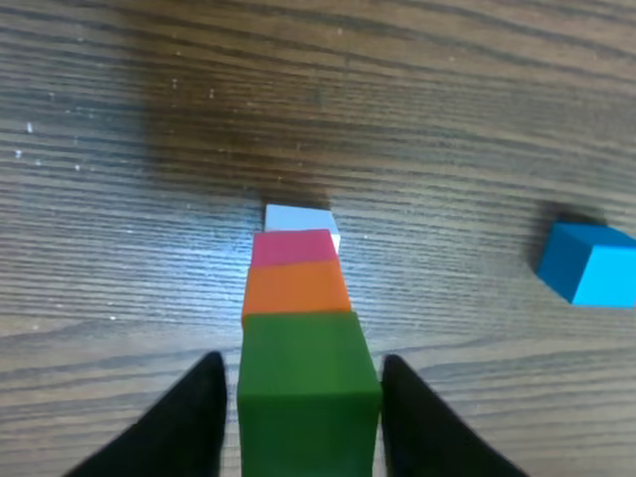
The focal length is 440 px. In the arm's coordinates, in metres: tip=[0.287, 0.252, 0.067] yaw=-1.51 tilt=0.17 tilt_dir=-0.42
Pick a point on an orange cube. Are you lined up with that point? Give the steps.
Orange cube: pixel (300, 286)
Going straight down, the gripper lands at: (306, 376)
Gap right in the picture ≈ -0.001 m
Gap up in the picture ≈ 0.015 m
Picture right, in the arm's axes = (cos(yaw), sin(yaw)) = (cos(-1.51), sin(-1.51)) = (0.061, -0.998)
Picture up, in the arm's axes = (-sin(yaw), cos(yaw)) = (0.998, 0.061)
Move = gap right * picture right + gap up * picture up = -0.001 * (0.061, -0.998) + 0.015 * (0.998, 0.061) = (0.015, 0.002) m
Goal = tip + move = (0.287, 0.252) + (0.015, 0.002) = (0.302, 0.254) m
Distance to move = sqrt(0.015^2 + 0.002^2) = 0.015 m
Lined up (within 0.02 m)? 0.015 < 0.02, so yes
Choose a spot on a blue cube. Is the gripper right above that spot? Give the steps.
Blue cube: pixel (596, 263)
Going straight down, the gripper lands at: (306, 376)
Gap right in the picture ≈ 0.112 m
Gap up in the picture ≈ 0.003 m
Picture right, in the arm's axes = (cos(yaw), sin(yaw)) = (cos(-1.51), sin(-1.51)) = (0.061, -0.998)
Picture up, in the arm's axes = (-sin(yaw), cos(yaw)) = (0.998, 0.061)
Move = gap right * picture right + gap up * picture up = 0.112 * (0.061, -0.998) + 0.003 * (0.998, 0.061) = (0.010, -0.112) m
Goal = tip + move = (0.287, 0.252) + (0.010, -0.112) = (0.297, 0.140) m
Distance to move = sqrt(0.010^2 + (-0.112)^2) = 0.112 m
Lined up (within 0.02 m)? 0.112 >= 0.02, so no
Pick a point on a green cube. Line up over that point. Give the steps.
Green cube: pixel (309, 388)
Going straight down, the gripper lands at: (306, 376)
Gap right in the picture ≈ 0.000 m
Gap up in the picture ≈ 0.011 m, after correcting for the viewing angle (in raw pixels, the point is below the landing spot)
Picture right, in the arm's axes = (cos(yaw), sin(yaw)) = (cos(-1.51), sin(-1.51)) = (0.061, -0.998)
Picture up, in the arm's axes = (-sin(yaw), cos(yaw)) = (0.998, 0.061)
Move = gap right * picture right + gap up * picture up = 0.000 * (0.061, -0.998) + 0.011 * (0.998, 0.061) = (0.011, 0.001) m
Goal = tip + move = (0.287, 0.252) + (0.011, 0.001) = (0.298, 0.253) m
Distance to move = sqrt(0.011^2 + 0.001^2) = 0.011 m
Lined up before moving (within 0.02 m)? 0.011 < 0.02, so yes
